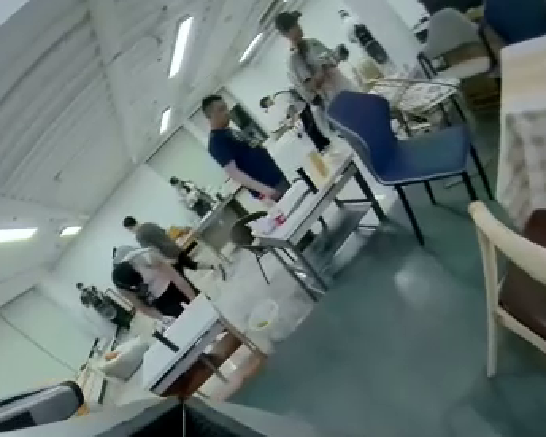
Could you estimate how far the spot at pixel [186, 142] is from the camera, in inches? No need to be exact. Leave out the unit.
210

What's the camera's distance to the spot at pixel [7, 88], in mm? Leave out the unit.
1040

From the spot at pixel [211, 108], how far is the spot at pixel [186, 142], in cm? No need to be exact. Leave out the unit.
391

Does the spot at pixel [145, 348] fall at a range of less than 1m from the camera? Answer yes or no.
No

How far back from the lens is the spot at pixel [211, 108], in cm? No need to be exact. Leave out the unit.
183

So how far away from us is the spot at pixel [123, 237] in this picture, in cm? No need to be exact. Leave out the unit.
446

